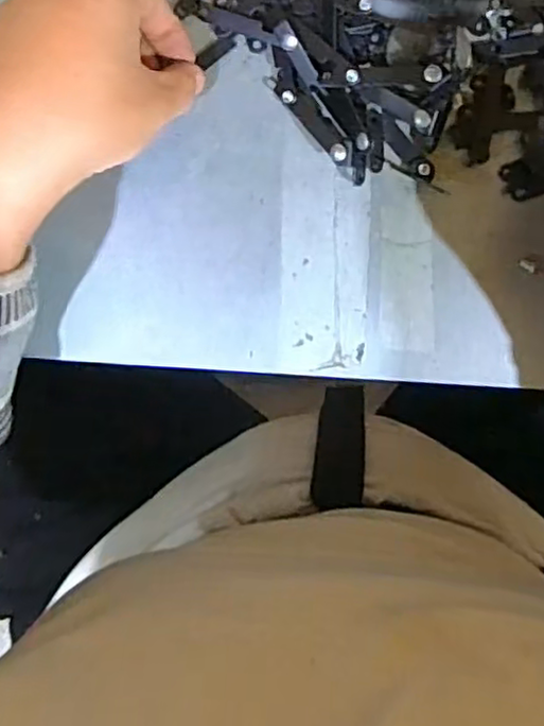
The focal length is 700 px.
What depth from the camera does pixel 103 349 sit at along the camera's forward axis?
33.6cm

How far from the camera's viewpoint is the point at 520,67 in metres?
0.303

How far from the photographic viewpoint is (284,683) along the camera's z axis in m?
0.283

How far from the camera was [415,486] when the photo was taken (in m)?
0.456

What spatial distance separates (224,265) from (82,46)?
122 mm

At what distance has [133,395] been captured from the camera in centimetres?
57.7

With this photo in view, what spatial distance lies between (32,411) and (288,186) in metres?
0.308

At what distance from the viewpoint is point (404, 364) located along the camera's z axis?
1.098ft

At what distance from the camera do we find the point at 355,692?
11.00 inches

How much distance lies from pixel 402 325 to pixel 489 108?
4.33 inches

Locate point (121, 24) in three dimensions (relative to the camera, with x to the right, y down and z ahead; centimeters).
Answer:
(-5.7, -12.8, 24.6)

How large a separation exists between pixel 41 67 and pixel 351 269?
0.163m

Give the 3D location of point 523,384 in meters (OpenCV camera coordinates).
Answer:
(0.118, 0.006, 0.331)

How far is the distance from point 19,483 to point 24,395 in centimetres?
6.0

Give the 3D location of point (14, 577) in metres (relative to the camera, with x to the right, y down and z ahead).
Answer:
(-0.173, 0.135, 0.537)

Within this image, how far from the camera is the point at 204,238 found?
1.071ft

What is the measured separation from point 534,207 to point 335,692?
21.5 cm

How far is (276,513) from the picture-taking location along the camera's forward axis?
17.37 inches
